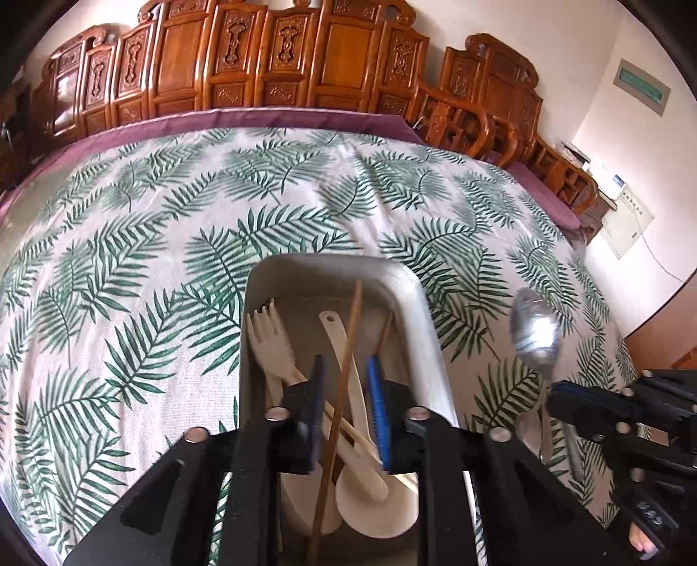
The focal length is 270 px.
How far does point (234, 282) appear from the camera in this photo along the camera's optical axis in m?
0.22

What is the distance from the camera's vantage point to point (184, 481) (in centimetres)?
4.6

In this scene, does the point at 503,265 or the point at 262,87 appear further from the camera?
the point at 262,87

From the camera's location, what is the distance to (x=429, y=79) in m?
0.90

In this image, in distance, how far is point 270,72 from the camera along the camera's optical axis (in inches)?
29.83

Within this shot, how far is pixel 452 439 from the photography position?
0.212ft

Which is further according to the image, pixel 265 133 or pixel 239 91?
pixel 239 91

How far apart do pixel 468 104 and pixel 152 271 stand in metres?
0.91

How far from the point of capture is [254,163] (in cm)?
34.3

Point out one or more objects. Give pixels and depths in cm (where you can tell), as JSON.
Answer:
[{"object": "cream fork", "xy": [268, 338], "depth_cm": 17.2}, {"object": "wooden chopstick", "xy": [343, 375]}, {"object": "grey metal tray", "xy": [418, 299], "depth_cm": 18.9}, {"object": "cream spoon", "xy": [366, 501], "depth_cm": 12.7}, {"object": "metal spoon", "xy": [533, 331], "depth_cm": 11.4}]

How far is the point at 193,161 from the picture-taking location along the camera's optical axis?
0.33 meters

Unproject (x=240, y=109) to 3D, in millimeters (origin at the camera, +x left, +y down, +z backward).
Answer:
(413, -715, -780)

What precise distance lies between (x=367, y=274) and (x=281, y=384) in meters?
0.10

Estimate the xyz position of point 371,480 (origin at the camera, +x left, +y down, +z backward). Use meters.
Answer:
(-0.014, 0.112, -0.136)

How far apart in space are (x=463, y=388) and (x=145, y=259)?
330mm

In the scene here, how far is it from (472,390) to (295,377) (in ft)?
0.50

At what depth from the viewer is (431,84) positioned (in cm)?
91.3
